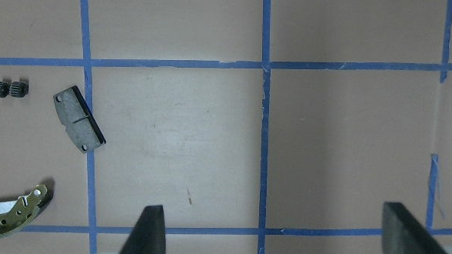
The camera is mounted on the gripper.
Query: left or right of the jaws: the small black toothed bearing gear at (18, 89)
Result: left
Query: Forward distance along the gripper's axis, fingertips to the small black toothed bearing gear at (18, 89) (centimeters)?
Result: around 30.9 cm
